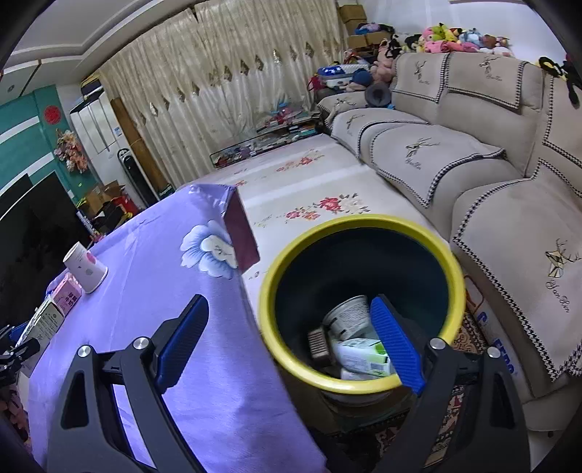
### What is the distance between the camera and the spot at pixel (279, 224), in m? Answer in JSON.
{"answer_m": 1.184}

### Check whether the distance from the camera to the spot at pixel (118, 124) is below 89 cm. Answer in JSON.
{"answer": false}

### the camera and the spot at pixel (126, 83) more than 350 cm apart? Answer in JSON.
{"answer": false}

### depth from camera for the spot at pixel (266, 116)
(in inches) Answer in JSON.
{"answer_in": 96.1}

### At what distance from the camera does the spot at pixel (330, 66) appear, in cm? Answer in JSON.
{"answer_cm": 162.8}

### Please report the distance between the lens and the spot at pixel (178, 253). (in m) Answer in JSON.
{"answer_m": 0.292}

